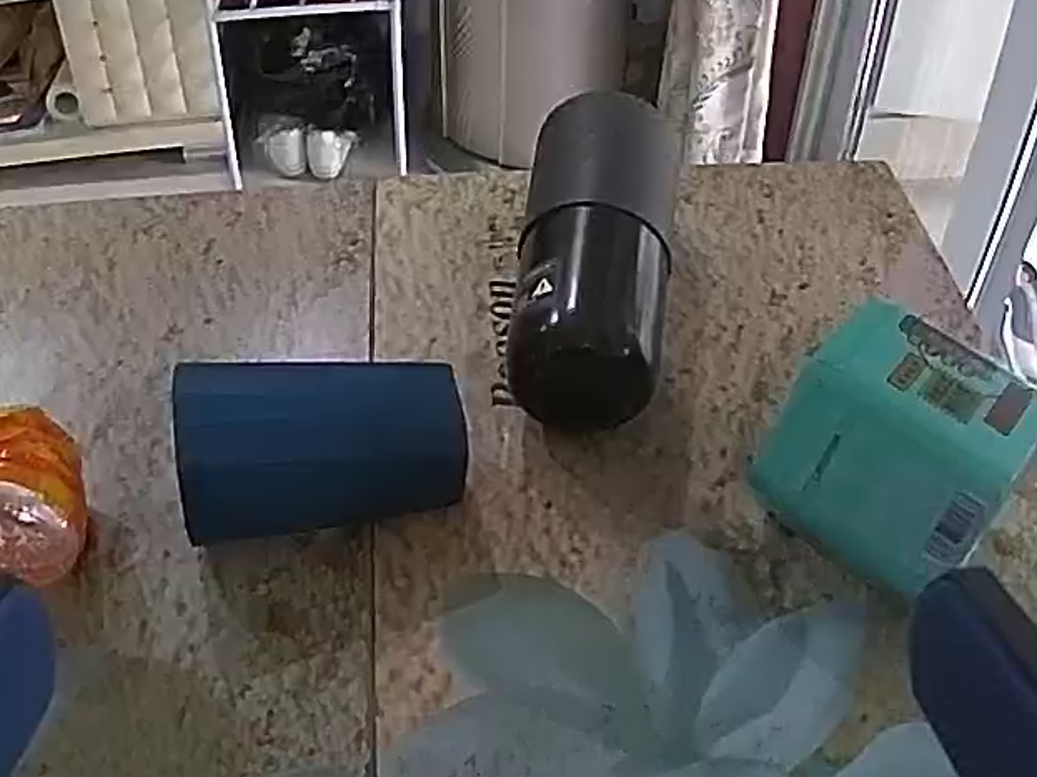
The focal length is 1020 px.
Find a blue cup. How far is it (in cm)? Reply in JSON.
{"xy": [278, 446], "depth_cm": 38.2}
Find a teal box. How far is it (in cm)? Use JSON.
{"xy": [898, 440], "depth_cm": 34.4}
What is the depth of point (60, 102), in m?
1.841
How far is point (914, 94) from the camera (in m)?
1.741
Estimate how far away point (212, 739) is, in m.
0.350
